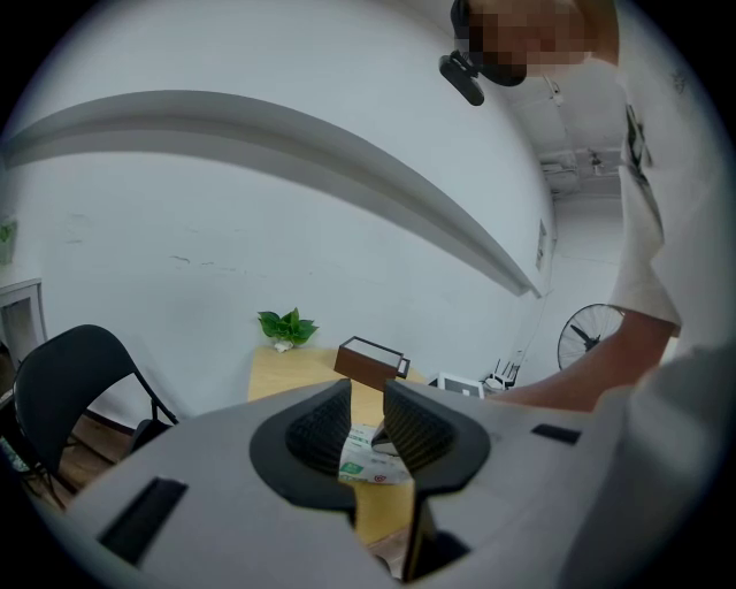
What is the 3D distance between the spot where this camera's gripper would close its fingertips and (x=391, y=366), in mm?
428

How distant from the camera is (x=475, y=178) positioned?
0.745m

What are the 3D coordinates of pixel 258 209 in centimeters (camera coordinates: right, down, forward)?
(-37.8, -28.7, 50.3)

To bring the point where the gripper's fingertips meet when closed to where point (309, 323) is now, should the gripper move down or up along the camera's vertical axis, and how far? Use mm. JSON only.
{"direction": "down", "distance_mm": 65}

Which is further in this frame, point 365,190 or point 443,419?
point 365,190

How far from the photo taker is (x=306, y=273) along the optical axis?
623mm

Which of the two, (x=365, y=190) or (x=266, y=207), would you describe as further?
(x=365, y=190)

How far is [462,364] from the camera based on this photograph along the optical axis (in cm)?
128.3

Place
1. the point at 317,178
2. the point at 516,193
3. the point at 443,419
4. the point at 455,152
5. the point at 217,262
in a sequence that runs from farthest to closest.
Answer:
1. the point at 516,193
2. the point at 455,152
3. the point at 317,178
4. the point at 217,262
5. the point at 443,419

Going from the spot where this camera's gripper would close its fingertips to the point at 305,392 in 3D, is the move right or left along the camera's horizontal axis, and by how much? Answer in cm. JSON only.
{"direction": "left", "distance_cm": 4.3}

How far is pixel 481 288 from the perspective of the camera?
1194 mm

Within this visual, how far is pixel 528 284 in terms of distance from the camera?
157.4cm

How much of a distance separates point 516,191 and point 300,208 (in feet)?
5.332

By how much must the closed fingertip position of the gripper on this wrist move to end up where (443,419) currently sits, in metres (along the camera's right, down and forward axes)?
(0.025, 0.002, -0.047)

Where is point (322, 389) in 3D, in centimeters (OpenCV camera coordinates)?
(-2.7, 5.6, 9.2)

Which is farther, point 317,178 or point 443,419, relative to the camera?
point 317,178

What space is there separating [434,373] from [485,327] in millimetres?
680

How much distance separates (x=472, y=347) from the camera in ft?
4.270

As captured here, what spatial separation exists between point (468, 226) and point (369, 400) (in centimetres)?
97.1

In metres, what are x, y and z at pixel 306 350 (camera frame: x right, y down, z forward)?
(-0.246, 0.226, 0.649)

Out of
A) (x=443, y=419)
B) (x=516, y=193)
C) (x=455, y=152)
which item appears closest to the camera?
(x=443, y=419)

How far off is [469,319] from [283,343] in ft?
4.036

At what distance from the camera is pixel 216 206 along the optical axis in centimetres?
43.6

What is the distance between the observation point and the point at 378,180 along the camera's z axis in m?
0.673

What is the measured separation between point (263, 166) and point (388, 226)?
54.6 cm

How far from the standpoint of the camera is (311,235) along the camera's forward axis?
23.75 inches

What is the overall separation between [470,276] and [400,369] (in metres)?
0.843
